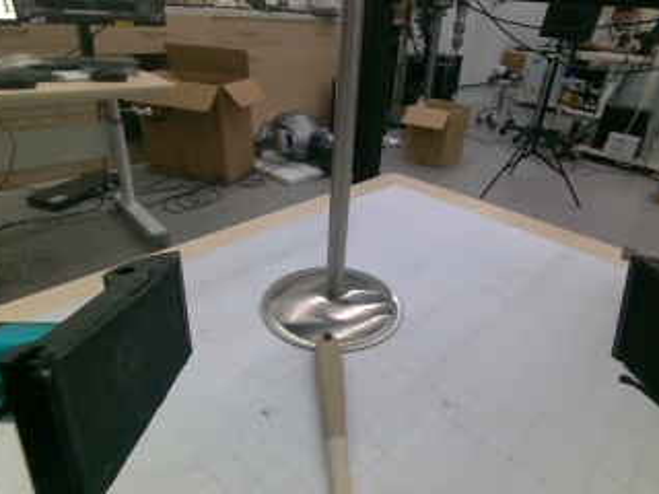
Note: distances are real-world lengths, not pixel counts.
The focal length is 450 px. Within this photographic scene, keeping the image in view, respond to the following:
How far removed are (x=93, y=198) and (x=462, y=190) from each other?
6.573 feet

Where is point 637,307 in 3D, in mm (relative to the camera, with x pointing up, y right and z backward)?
(-12, 60, -83)

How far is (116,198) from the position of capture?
2.108 metres

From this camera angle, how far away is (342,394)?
0.360 meters

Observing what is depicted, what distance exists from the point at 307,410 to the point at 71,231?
6.261 ft

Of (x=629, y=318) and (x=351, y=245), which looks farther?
(x=351, y=245)

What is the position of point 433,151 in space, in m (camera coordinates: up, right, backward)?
(0.641, 0.698, -2.951)

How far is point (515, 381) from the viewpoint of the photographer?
389mm

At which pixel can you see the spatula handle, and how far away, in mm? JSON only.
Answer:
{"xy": [334, 422], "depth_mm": 335}

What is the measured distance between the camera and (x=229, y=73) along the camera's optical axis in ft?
8.056

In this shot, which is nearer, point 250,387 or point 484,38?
point 250,387

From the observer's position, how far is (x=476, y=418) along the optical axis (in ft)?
1.154

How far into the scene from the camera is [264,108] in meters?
3.134

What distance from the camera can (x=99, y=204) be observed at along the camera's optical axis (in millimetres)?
2182

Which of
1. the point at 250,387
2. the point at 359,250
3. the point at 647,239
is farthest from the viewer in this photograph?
the point at 647,239

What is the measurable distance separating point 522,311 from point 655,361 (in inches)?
17.12

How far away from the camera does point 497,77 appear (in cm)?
449.4

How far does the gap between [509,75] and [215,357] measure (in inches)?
190.47
